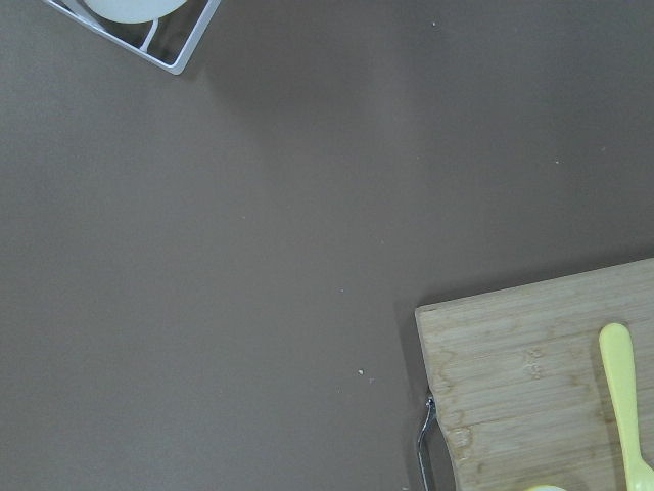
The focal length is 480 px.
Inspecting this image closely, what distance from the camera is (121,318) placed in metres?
0.339

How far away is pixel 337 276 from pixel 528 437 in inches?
6.75

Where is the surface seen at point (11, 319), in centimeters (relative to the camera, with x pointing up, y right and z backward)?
(-5.1, -22.5, -33.8)

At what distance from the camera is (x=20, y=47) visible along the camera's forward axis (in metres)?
0.339

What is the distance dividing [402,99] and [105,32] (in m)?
0.214

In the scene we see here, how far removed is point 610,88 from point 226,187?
289 millimetres

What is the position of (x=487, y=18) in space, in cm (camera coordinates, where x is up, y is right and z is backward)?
(16.7, 11.7, -34.5)

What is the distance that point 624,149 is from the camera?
346 millimetres

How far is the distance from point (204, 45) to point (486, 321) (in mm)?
279

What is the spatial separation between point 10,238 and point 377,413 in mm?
291

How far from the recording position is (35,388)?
0.338 meters

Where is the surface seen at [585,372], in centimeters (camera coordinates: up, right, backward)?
(-8.6, 17.8, -32.8)

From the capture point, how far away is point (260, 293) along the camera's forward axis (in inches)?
13.43

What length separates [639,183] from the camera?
1.135 feet

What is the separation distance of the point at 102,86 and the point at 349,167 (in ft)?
0.611

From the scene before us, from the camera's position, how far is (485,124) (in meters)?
0.345

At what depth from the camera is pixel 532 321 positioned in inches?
12.91

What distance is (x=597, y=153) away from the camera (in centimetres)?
34.6
